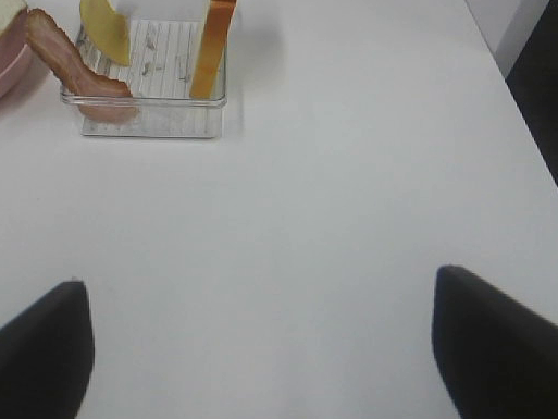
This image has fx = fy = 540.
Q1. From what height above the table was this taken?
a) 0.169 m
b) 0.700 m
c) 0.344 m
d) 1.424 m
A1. c)

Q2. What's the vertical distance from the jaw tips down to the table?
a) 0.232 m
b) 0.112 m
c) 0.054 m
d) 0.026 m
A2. a)

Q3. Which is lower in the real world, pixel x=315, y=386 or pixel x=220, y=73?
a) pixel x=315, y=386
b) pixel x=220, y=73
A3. a)

